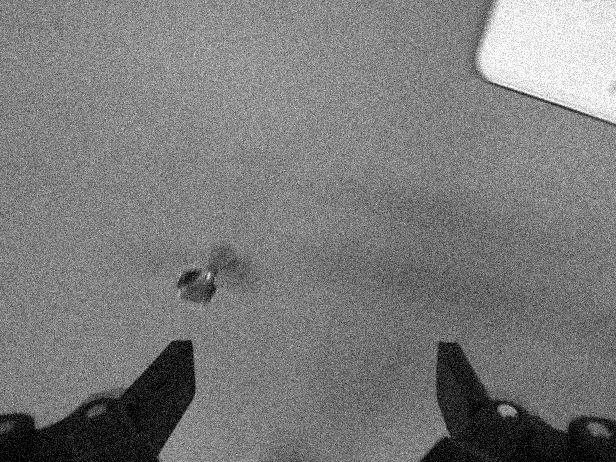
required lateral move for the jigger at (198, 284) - Left.
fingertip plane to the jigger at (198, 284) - 33 cm.
